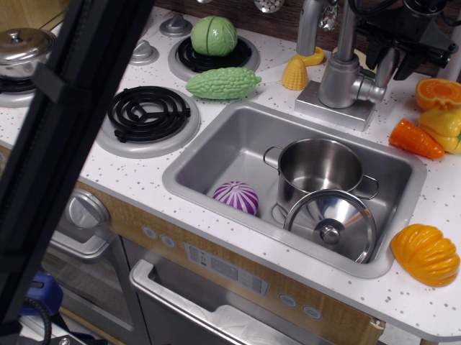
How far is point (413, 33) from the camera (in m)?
0.437
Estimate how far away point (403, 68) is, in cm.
48.0
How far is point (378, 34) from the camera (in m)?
0.469
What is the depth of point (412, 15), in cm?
41.9
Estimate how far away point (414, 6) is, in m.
0.402
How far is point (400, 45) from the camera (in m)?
0.466
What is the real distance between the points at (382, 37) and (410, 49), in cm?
3.3
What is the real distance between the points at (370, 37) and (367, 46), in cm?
1.3
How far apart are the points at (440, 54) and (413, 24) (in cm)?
5.5
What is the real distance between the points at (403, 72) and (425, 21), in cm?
5.8
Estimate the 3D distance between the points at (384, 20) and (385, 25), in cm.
0.7
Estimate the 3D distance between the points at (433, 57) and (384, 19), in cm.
6.6
